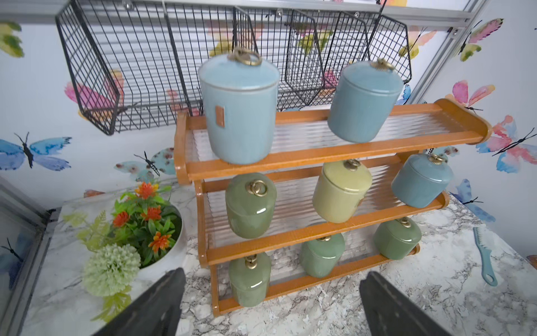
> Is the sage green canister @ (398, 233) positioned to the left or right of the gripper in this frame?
right
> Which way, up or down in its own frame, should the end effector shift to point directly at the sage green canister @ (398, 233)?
down
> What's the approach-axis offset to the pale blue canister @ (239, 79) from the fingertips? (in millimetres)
117
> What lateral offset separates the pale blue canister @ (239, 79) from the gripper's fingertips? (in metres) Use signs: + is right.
-0.027
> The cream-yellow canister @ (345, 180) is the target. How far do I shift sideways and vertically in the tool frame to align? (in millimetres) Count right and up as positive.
113, -52
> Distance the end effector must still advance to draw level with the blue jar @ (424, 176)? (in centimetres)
23.1
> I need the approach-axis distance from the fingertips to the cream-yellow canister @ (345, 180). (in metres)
0.185
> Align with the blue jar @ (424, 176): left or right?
right
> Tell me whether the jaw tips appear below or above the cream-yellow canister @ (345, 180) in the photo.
below
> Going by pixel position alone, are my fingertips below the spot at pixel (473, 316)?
no
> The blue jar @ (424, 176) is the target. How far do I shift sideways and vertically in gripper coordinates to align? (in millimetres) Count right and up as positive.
271, -71
